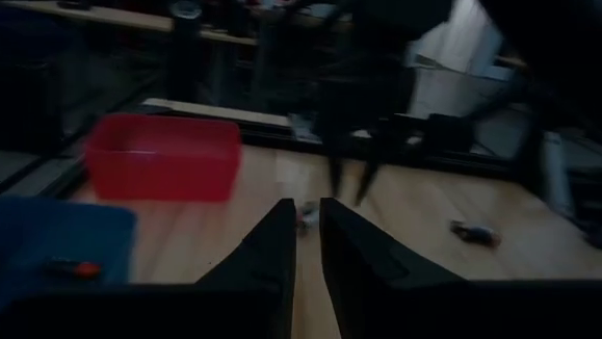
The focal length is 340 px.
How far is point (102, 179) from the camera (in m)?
0.391
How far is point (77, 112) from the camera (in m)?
2.726
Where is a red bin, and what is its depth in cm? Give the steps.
Pixel: (158, 157)
Edges: (85, 156), (239, 159)
Span in pixels = √((239 - 85)² + (159 - 156)²) = 154 px
Physical span ≈ 17.3 cm
Depth = focal length × physical span / span in pixels = 340 × 17.3 / 154 = 38.2 cm
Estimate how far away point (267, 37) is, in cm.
265.0
